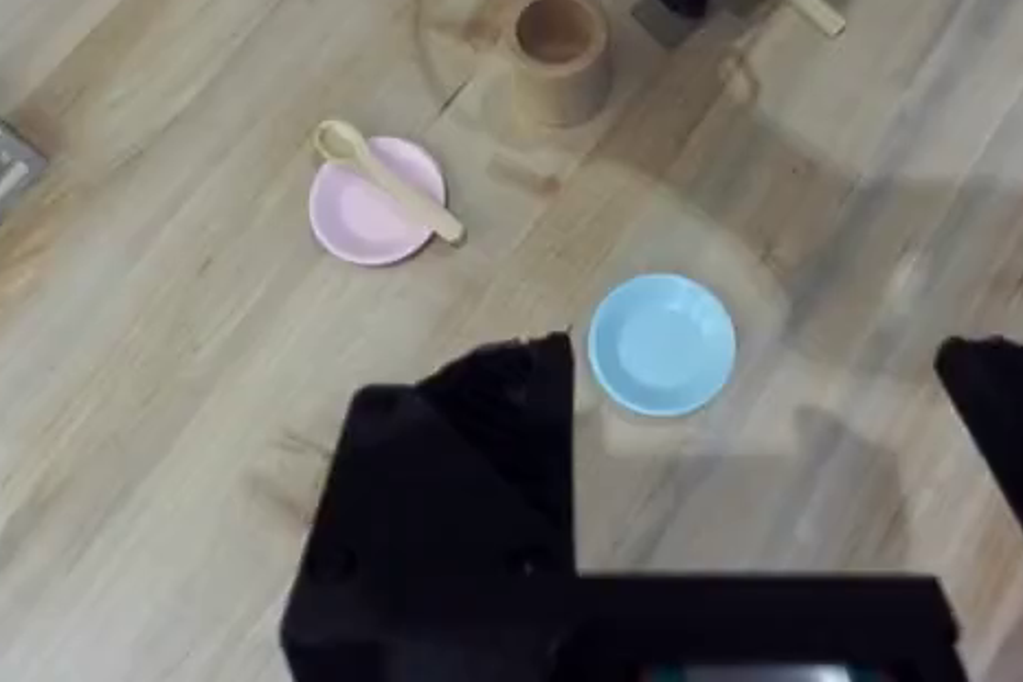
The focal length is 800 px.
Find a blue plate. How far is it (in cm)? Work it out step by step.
Position in the image: (661, 341)
Opposite edges: (589, 345), (734, 345)
Span in pixels = 734 - 589 = 145 px
Physical span ≈ 7.8 cm
Depth = focal length · physical span / span in pixels = 800 · 7.8 / 145 = 43.0 cm
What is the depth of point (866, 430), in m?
0.42
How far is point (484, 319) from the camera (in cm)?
45.0
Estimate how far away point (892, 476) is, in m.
0.42
